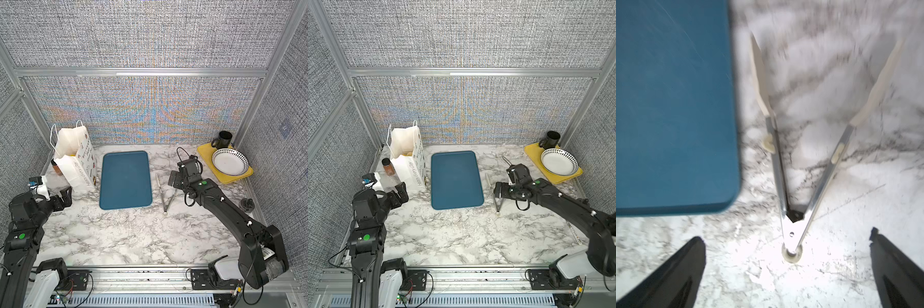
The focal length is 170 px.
Q1. Advance the TCP 8 cm along its approach direction: would it remain short of the empty blue tray seen at (654, 107)?
A1. Yes

Q2. Before grasping the empty blue tray seen at (654, 107), what lateral and vertical alignment move is needed, in cm?
A2. Left by 19.7 cm, then up by 2.7 cm

